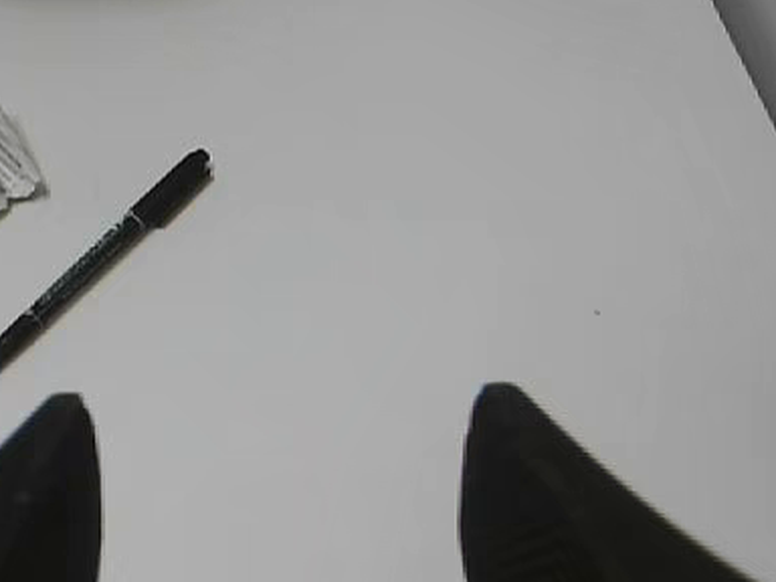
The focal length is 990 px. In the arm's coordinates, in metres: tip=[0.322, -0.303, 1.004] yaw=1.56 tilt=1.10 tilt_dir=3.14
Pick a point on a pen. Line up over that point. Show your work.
Pen: pixel (95, 259)
Where the gripper would land: below the image
Offset right in the image ≈ -0.077 m
Offset up in the image ≈ 0.201 m
Image right, in the arm's axes = (cos(yaw), sin(yaw)) = (cos(1.56), sin(1.56)) = (0.011, 1.000)
Image up, in the arm's axes = (-sin(yaw), cos(yaw)) = (-1.000, 0.011)
Move = offset right × image right + offset up × image up = -0.077 × (0.011, 1.000) + 0.201 × (-1.000, 0.011) = (-0.202, -0.075) m
Target = tip + move = (0.322, -0.303) + (-0.202, -0.075) = (0.120, -0.378) m
Length of the move = √((-0.202)² + (-0.075)²) = 0.215 m
Lined up already (within 0.02 m)? 0.215 ≥ 0.02, so no
